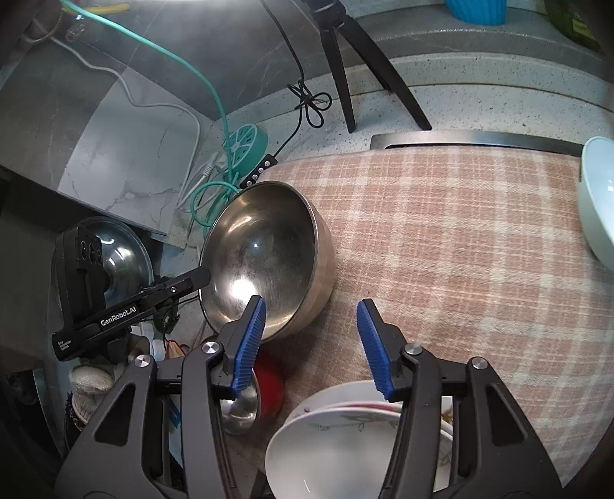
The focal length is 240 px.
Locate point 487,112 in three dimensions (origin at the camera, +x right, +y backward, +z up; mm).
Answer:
(224, -196, 162)

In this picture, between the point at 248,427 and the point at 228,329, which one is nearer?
the point at 228,329

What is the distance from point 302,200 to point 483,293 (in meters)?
0.16

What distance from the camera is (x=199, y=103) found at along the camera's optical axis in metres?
0.43

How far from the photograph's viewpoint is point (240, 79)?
34.8cm

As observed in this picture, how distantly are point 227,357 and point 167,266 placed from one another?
540 millimetres

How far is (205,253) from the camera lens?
236mm

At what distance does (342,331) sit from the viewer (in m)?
0.20

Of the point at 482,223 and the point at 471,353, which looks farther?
the point at 482,223

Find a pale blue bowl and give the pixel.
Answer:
(599, 200)

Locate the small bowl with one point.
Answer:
(242,407)

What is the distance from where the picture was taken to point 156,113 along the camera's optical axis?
0.38 m

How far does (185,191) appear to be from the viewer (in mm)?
466

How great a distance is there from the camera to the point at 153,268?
0.54 m

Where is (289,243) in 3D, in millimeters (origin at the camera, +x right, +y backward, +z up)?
(-17, -212, -1)

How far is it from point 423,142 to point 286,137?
23.6cm

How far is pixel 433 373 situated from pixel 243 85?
485mm

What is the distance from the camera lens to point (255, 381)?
0.17 m

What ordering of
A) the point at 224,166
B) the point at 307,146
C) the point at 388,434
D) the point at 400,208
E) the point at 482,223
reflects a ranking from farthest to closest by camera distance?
the point at 224,166, the point at 307,146, the point at 400,208, the point at 482,223, the point at 388,434
